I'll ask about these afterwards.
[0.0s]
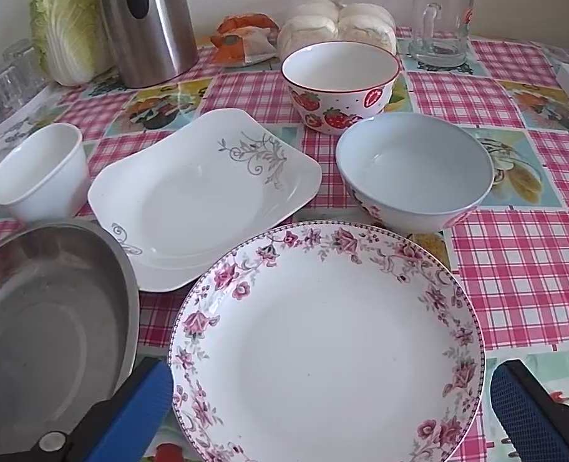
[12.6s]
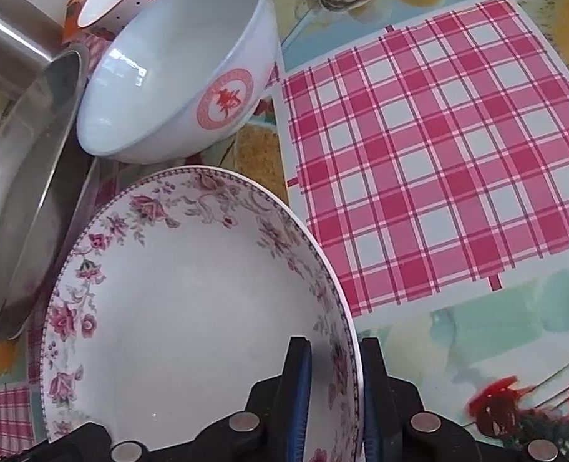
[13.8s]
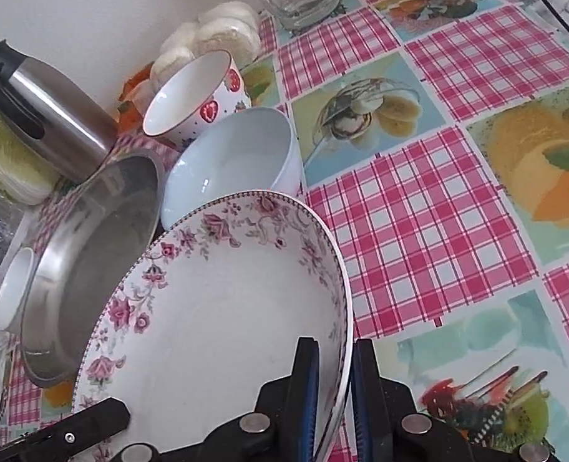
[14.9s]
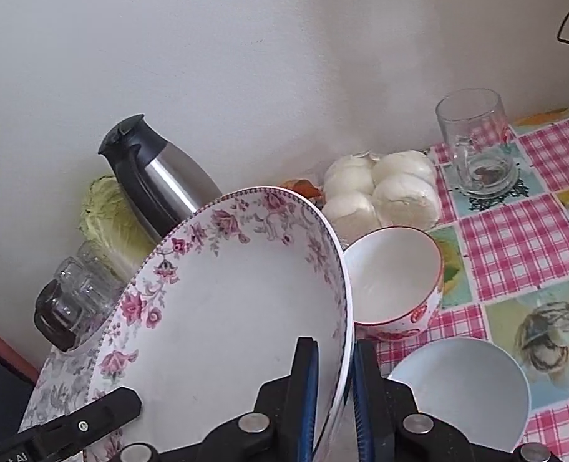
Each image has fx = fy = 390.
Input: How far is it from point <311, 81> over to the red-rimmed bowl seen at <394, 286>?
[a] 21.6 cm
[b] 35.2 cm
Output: [b]
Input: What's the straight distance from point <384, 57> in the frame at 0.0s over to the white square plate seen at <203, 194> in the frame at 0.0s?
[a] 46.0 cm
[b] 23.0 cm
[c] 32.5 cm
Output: [b]
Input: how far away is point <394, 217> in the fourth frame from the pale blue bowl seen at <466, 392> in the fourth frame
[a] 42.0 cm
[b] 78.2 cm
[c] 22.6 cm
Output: [c]
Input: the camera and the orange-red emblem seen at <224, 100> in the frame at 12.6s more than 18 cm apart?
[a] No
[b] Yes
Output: [a]
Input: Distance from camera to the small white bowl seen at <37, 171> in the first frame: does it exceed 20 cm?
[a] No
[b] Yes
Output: [b]
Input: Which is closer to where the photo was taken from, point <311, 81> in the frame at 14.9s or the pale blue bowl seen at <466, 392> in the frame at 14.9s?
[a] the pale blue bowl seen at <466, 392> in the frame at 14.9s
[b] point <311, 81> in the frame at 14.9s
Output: [a]
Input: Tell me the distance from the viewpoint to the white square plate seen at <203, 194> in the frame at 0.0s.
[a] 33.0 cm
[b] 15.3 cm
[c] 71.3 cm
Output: [a]
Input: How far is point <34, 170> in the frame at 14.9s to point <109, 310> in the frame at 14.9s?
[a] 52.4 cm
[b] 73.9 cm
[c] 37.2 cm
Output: [c]
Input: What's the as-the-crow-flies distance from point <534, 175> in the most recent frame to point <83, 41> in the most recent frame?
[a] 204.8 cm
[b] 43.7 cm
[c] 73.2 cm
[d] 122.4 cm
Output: [c]
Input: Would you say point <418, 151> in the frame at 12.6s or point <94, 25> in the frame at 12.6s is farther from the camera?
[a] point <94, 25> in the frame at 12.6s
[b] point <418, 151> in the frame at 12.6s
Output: [a]
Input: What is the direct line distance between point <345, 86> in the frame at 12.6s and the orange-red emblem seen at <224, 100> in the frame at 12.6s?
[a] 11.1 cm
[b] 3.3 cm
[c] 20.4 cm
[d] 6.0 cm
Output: [d]
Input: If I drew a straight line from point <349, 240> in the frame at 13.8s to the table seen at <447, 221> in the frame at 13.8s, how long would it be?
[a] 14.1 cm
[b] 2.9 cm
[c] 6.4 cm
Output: [c]
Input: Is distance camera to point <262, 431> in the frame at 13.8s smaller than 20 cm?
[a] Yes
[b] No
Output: [a]
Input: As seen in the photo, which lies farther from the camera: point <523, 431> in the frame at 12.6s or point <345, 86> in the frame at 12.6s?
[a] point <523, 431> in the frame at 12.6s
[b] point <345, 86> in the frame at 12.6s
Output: [b]
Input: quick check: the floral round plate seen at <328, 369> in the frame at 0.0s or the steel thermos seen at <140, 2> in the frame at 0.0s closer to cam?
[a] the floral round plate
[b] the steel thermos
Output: [a]
